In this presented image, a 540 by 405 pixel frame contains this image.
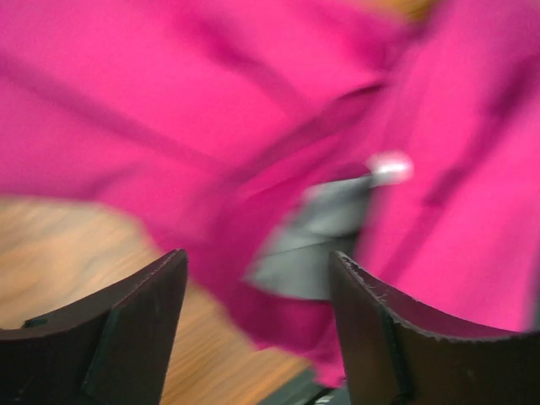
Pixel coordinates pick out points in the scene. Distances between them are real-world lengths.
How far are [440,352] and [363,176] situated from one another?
0.527 feet

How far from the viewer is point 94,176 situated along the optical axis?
22.3 centimetres

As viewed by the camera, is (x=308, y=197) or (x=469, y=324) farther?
(x=308, y=197)

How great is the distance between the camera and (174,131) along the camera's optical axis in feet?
0.711

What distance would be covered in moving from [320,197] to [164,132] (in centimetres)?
11.0

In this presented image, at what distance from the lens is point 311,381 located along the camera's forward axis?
269mm

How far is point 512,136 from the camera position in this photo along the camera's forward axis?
25.4 cm

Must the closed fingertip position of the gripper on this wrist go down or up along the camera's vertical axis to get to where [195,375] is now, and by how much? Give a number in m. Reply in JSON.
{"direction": "down", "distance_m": 0.105}

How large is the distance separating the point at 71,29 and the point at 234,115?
0.380 feet

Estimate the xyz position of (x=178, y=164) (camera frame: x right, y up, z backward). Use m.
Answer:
(-0.065, 0.027, -0.219)

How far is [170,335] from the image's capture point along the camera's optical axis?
0.125 meters

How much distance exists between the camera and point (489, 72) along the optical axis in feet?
0.817

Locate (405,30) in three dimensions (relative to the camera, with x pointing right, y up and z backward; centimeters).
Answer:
(10.6, 14.2, -26.5)

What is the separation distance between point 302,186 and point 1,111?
0.656ft

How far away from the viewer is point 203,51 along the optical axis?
230 millimetres

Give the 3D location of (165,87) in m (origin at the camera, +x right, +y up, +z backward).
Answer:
(-0.072, 0.077, -0.215)

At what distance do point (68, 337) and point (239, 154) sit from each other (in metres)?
0.172

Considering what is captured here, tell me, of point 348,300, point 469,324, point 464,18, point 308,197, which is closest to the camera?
point 469,324

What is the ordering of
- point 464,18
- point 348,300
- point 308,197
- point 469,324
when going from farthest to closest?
1. point 464,18
2. point 308,197
3. point 348,300
4. point 469,324

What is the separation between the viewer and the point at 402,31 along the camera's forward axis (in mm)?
264

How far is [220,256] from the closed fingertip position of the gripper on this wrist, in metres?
0.083

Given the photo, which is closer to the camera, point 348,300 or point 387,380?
point 387,380

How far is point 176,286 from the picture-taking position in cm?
13.1

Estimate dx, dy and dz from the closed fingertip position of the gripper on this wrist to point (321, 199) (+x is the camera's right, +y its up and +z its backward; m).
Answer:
(0.037, 0.028, -0.058)

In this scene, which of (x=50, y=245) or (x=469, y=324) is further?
(x=50, y=245)

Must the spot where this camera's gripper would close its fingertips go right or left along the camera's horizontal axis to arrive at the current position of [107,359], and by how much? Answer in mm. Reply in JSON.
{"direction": "left", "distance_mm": 31}

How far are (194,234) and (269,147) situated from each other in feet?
0.256
